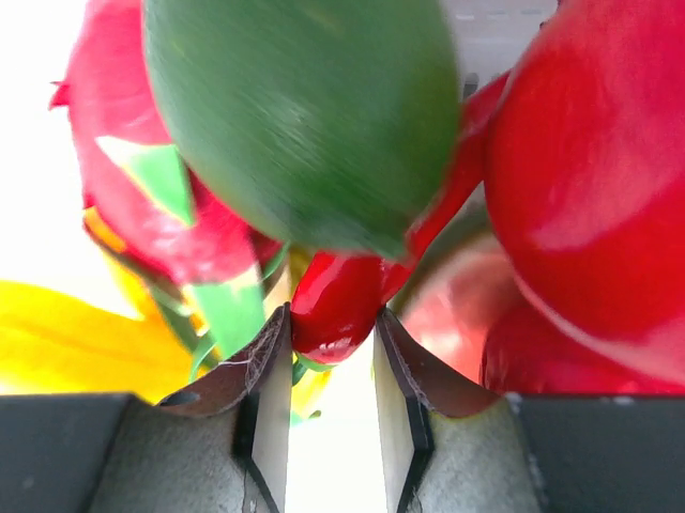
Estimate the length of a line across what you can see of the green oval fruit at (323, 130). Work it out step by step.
True size: about 6.9 cm
Opposite edges: (169, 130), (458, 130)
Size in pixels = 458 - 169 = 289 px
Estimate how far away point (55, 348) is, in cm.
18.8
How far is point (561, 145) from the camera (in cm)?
8.8
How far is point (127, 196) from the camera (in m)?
0.137
